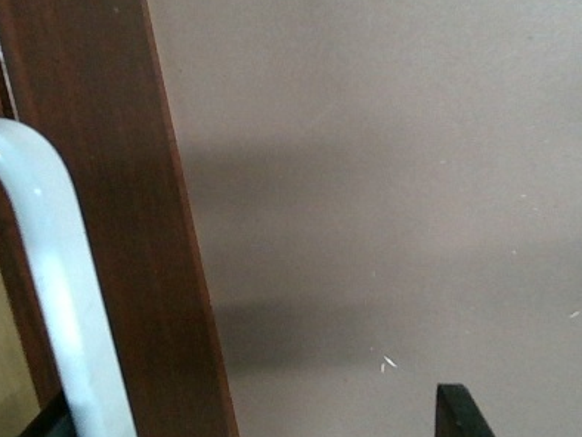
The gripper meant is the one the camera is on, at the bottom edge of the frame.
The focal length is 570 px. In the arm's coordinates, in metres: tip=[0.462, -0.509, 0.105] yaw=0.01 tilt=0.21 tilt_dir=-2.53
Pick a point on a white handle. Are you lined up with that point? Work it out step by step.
White handle: pixel (11, 148)
Going straight down, the gripper lands at: (324, 278)
Error right in the image ≈ -0.041 m
Error up in the image ≈ 0.081 m
Image right, in the arm's axes = (cos(yaw), sin(yaw)) = (cos(0.01), sin(0.01)) = (1.000, 0.010)
Image up, in the arm's axes = (-sin(yaw), cos(yaw)) = (-0.010, 1.000)
Move = error right × image right + error up × image up = -0.041 × (1.000, 0.010) + 0.081 × (-0.010, 1.000) = (-0.042, 0.081) m
Goal = tip + move = (0.462, -0.509) + (-0.042, 0.081) = (0.420, -0.428) m
Distance to move = √((-0.042)² + 0.081²) = 0.091 m
Lined up (within 0.02 m)? 0.091 ≥ 0.02, so no
